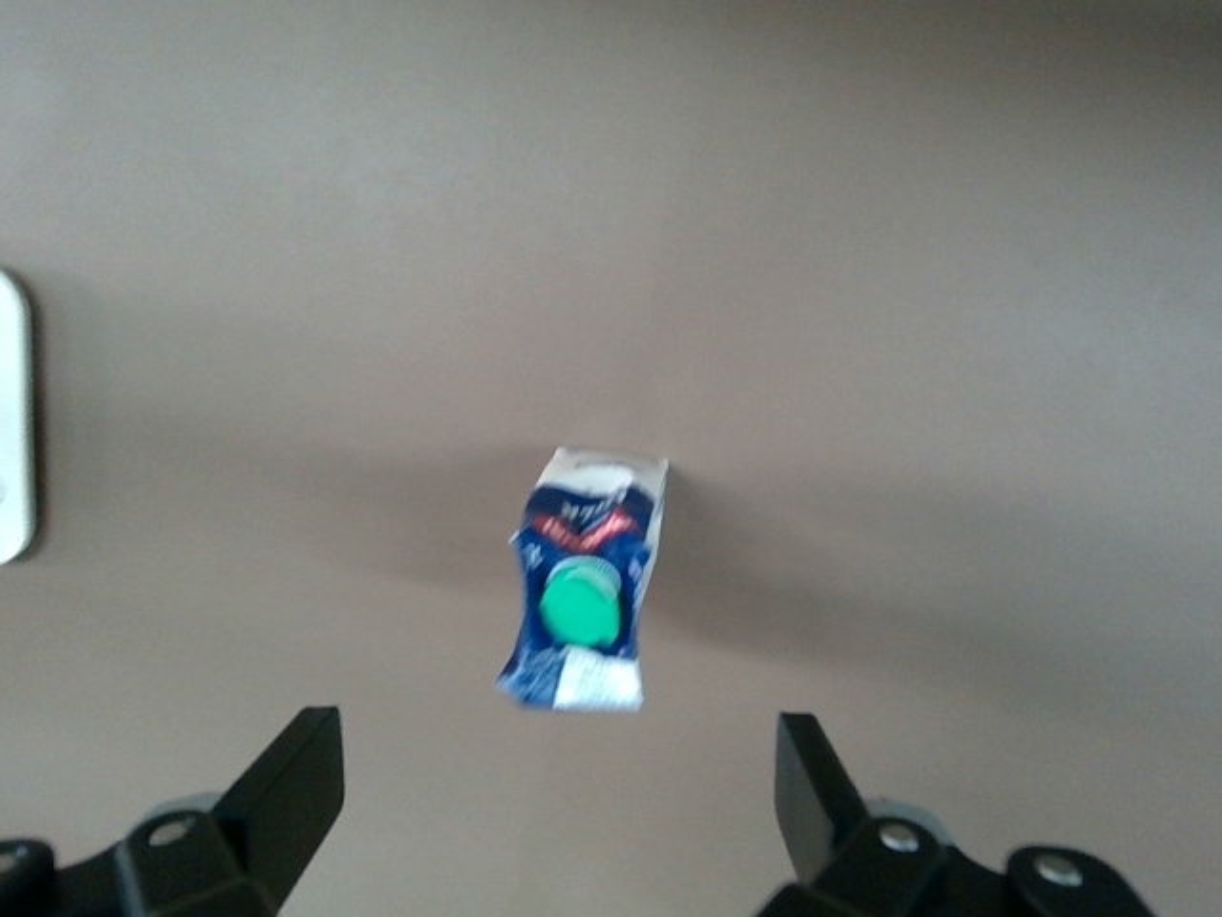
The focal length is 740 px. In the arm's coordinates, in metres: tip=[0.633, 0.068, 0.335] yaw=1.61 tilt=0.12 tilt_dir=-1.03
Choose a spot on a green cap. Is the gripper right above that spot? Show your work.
Green cap: pixel (579, 606)
Spot straight below the gripper: (627, 534)
Offset right in the image ≈ -0.018 m
Offset up in the image ≈ -0.022 m
Image right, in the arm's axes = (cos(yaw), sin(yaw)) = (cos(1.61), sin(1.61)) = (-0.039, 0.999)
Image up, in the arm's axes = (-sin(yaw), cos(yaw)) = (-0.999, -0.039)
Move = offset right * image right + offset up * image up = -0.018 * (-0.039, 0.999) + (-0.022) * (-0.999, -0.039) = (0.023, -0.017) m
Goal = tip + move = (0.633, 0.068) + (0.023, -0.017) = (0.656, 0.051) m
Length of the move = sqrt(0.023^2 + (-0.017)^2) = 0.029 m
Lined up (within 0.02 m)? 0.029 >= 0.02, so no
